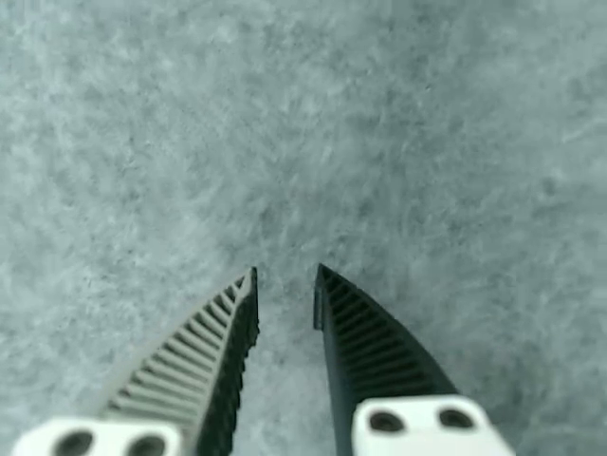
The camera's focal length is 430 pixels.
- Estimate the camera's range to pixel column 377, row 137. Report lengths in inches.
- Pixel column 377, row 137 sits about 5.0 in away.
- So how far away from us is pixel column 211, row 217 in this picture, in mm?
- About 130 mm from the camera.
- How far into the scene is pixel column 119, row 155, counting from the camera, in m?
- 0.127 m from the camera.
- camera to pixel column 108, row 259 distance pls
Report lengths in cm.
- I'd say 13.0 cm.
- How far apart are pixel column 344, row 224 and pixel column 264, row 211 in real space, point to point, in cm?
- About 2.5 cm, straight-line.
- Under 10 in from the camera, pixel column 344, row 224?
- yep
